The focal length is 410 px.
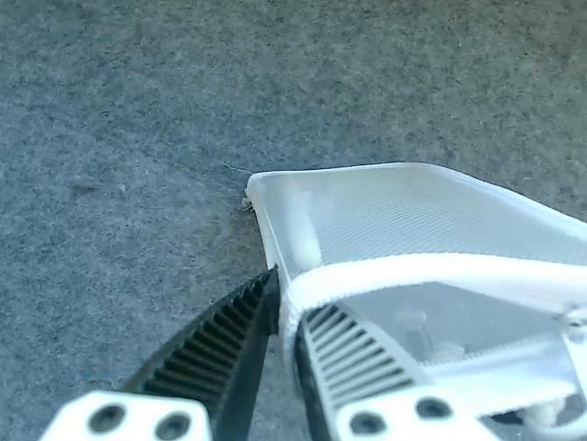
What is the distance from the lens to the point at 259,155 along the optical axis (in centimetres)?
31.5

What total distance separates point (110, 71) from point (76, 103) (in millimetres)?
36

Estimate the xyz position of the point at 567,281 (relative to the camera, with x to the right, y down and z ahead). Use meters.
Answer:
(0.069, 0.014, 0.104)

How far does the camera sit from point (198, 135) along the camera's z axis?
1.033ft

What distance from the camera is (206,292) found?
0.288 metres

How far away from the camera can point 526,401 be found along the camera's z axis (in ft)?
0.345

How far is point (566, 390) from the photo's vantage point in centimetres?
10.5

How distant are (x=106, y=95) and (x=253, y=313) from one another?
0.273m

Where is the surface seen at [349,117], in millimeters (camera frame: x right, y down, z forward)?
(46, -84, 328)

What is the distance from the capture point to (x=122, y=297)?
284 mm

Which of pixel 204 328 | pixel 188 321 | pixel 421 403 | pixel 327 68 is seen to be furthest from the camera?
pixel 327 68

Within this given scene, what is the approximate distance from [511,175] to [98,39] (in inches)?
13.42

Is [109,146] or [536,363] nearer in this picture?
[536,363]

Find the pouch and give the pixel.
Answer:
(412, 215)

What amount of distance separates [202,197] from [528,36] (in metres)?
0.309

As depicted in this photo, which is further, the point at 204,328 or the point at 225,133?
the point at 225,133

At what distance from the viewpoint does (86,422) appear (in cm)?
6.7

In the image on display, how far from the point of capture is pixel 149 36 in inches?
13.02
